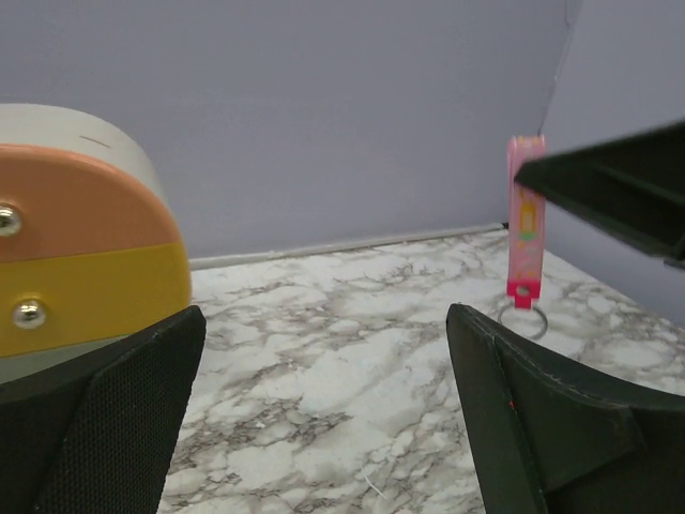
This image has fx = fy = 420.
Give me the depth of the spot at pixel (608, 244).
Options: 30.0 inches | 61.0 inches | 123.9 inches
30.0 inches
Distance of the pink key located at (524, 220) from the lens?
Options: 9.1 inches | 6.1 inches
9.1 inches
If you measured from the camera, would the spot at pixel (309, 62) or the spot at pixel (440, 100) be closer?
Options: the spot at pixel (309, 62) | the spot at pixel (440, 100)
the spot at pixel (309, 62)
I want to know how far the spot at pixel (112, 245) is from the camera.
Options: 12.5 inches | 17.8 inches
12.5 inches
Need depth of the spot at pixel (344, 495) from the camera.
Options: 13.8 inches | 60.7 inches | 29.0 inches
13.8 inches
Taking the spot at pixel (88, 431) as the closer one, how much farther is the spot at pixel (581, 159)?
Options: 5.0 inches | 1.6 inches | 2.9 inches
5.0 inches
